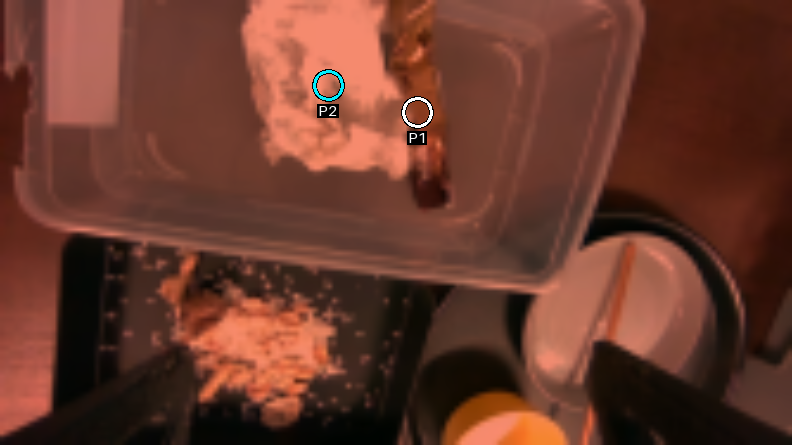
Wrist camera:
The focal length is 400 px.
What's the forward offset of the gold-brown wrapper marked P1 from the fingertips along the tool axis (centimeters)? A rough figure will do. 22 centimetres.
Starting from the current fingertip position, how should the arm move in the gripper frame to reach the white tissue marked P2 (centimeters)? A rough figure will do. Left: 5 centimetres, then up: 3 centimetres, then forward: 23 centimetres.
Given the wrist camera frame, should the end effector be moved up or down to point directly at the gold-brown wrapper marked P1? Up.
